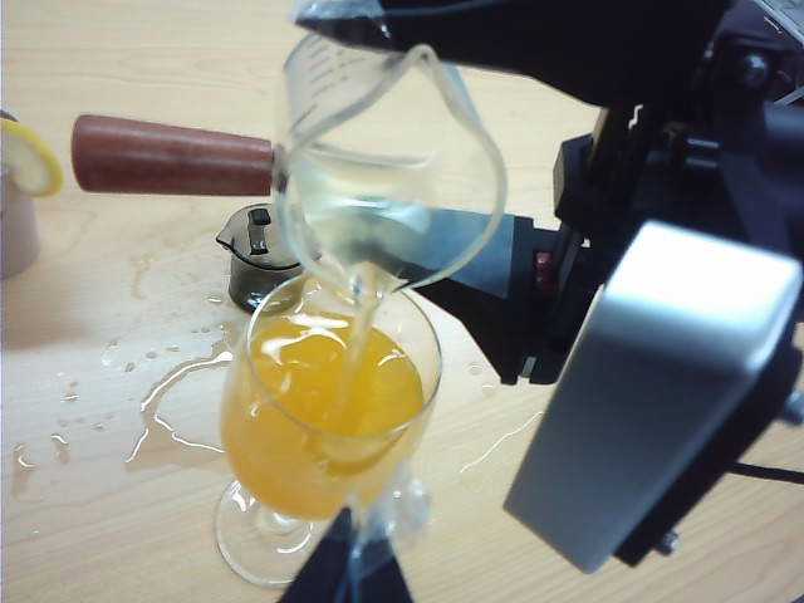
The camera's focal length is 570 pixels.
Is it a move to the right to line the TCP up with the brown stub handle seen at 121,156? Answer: no
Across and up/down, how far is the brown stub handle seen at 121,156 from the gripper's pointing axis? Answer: Shift 6.1cm left and 4.4cm up.
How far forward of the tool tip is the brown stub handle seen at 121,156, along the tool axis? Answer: Estimated 7.1cm.
